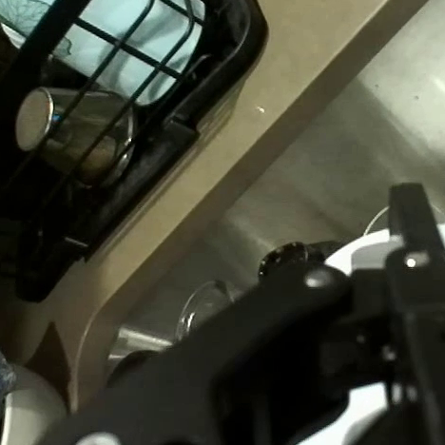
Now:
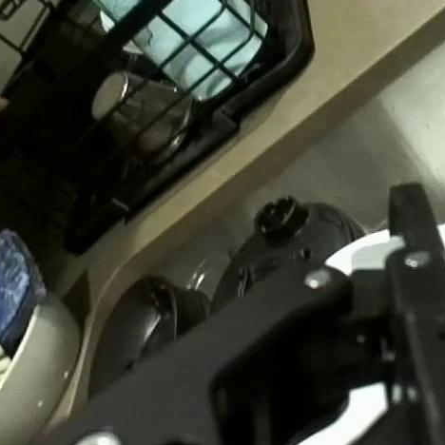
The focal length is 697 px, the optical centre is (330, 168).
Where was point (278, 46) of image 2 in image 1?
[221, 28]
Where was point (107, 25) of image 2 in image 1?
[16, 40]
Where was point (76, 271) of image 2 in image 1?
[41, 323]
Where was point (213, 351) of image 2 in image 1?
on the gripper
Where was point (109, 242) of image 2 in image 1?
[73, 286]
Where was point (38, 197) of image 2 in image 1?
out of view
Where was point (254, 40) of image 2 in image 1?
[195, 29]
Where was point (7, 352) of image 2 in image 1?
out of view
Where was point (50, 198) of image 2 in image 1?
out of view
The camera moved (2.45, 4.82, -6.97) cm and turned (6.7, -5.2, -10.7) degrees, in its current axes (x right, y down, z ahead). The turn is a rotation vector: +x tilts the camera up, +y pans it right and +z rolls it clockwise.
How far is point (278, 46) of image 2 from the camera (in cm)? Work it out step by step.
Match in image 1: (221, 28)
Lens distortion: small
Without the rotation = (221, 28) rotated by (-6.7, 5.2, 10.7) degrees = (306, 100)
Shift in y = 100 − 46 = 54 px
Pixels from centre = 100 − 168 = -68 px
Depth = (focal length × move down − pixels from centre × move ahead) / shift = (697 × 4.82 − (-68) × (-6.97)) / 54 = (3359.54 − 473.96) / 54 = 2885.58 / 54 = 53.4 cm
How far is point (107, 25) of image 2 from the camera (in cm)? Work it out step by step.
Match in image 1: (16, 40)
Lens distortion: small
Without the rotation = (16, 40) rotated by (-6.7, 5.2, 10.7) degrees = (114, 78)
Shift in y = 78 − 25 = 53 px
Pixels from centre = 78 − 168 = -90 px
Depth = (focal length × move down − pixels from centre × move ahead) / shift = (697 × 4.82 − (-90) × (-6.97)) / 53 = (3359.54 − 627.3) / 53 = 2732.24 / 53 = 51.6 cm
